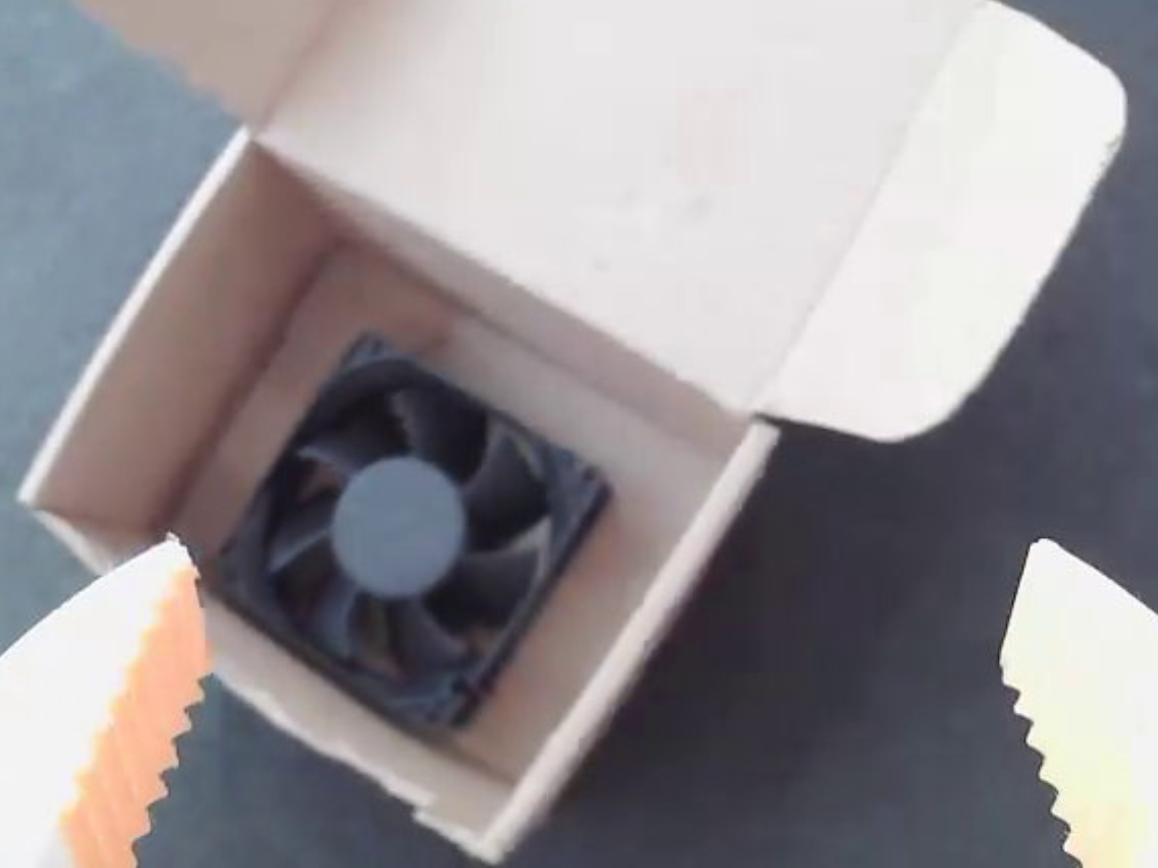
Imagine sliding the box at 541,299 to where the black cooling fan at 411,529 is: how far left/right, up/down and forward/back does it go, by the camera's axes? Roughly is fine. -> Left: 4 cm, down: 6 cm, forward: 5 cm
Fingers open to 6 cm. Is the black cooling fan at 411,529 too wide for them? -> Yes
